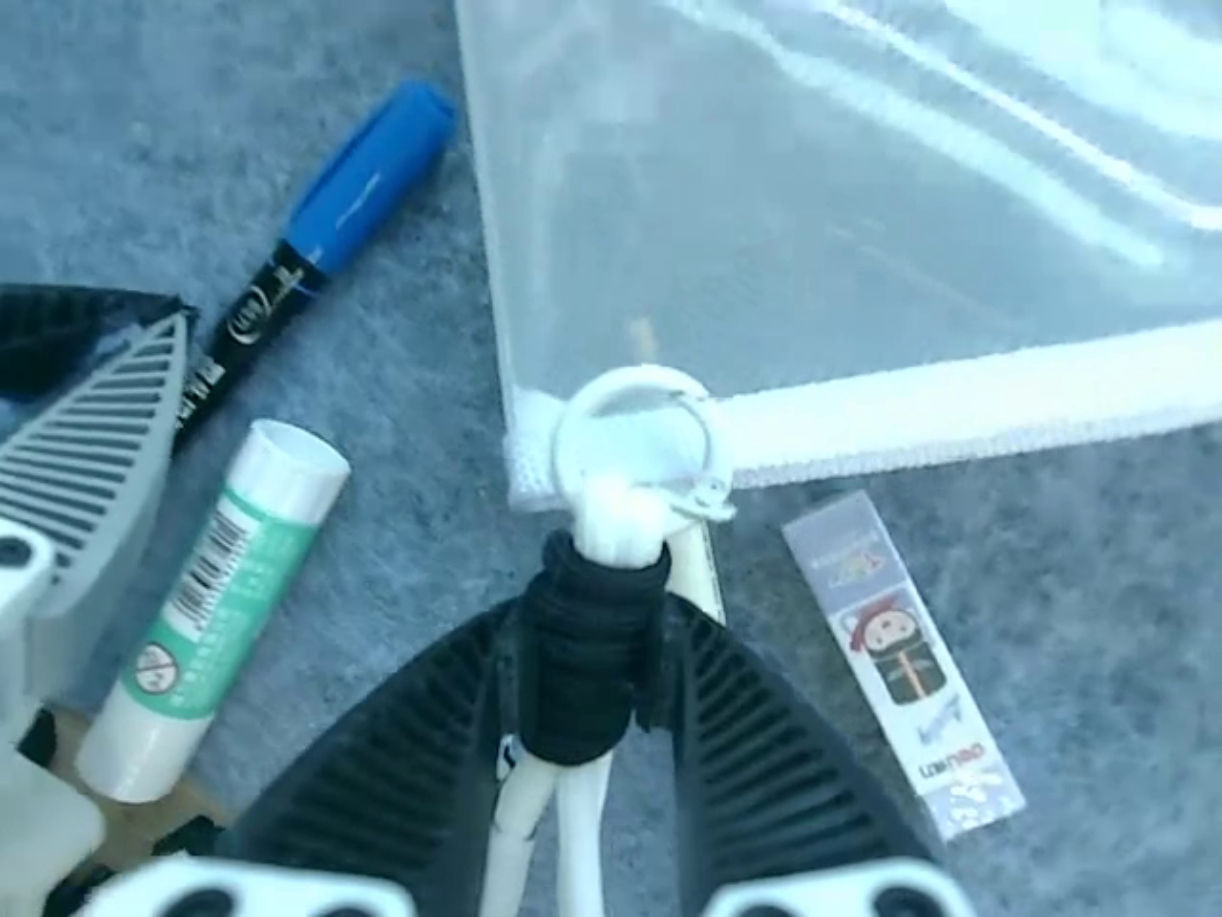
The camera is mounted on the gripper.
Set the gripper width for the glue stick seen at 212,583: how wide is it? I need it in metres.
0.019
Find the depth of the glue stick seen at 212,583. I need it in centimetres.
16.6
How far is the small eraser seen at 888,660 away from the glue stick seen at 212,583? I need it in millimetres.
127
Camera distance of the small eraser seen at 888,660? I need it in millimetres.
150
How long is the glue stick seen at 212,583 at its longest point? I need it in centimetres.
8.3
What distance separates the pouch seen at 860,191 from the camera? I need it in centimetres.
16.1
